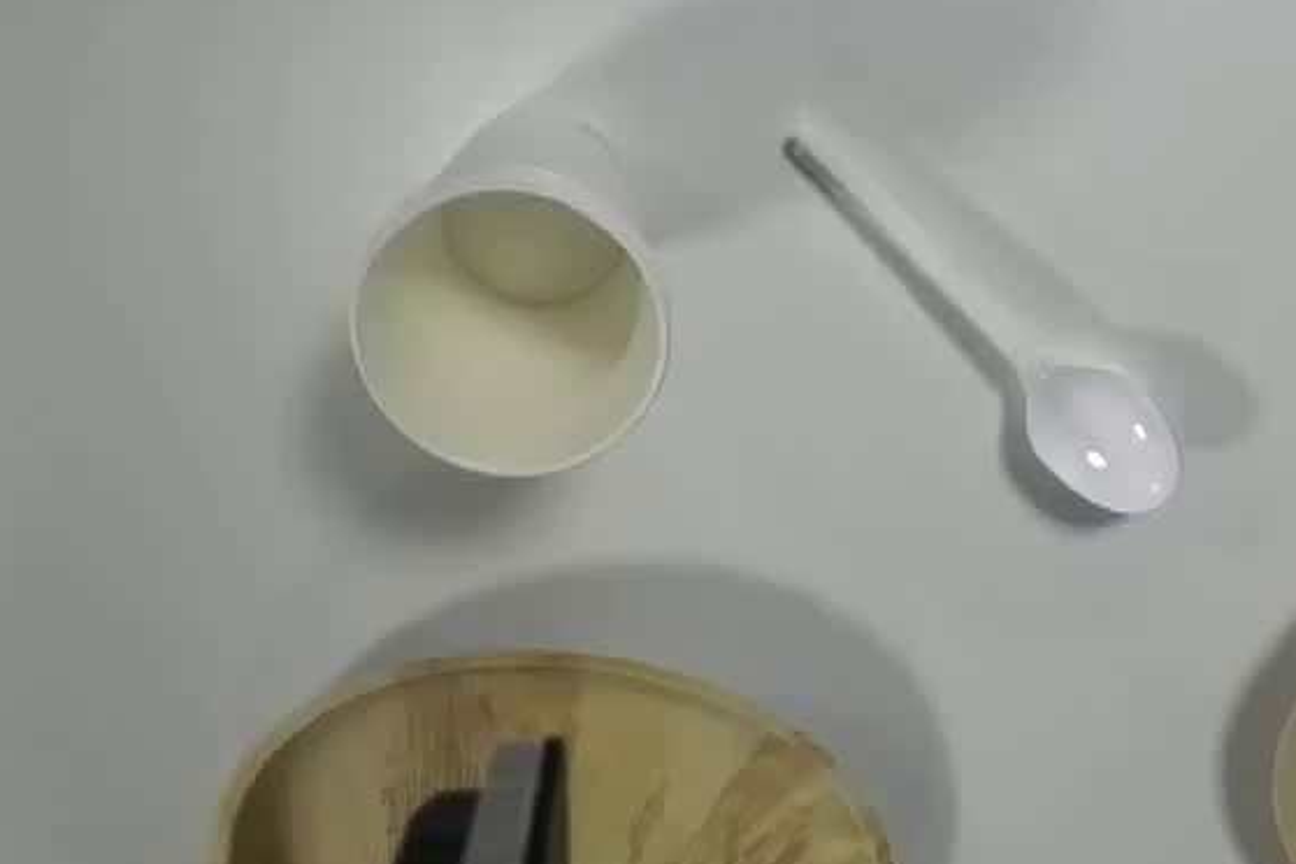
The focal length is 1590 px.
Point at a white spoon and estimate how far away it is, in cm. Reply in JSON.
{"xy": [1099, 430], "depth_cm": 49.5}
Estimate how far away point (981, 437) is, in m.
0.516
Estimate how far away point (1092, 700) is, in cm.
57.6
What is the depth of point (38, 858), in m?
0.627
